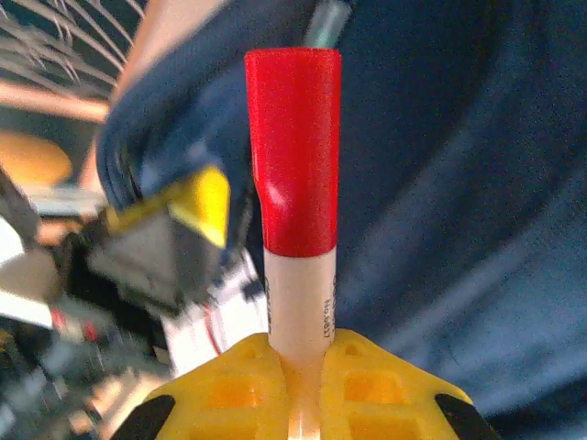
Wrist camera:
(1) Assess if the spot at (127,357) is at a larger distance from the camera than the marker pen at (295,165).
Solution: Yes.
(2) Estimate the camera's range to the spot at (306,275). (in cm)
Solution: 7.4 centimeters.
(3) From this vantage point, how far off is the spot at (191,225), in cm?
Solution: 18.0 centimeters.
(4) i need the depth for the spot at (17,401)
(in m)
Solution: 0.179 meters.
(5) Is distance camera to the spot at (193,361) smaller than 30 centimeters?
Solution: No.
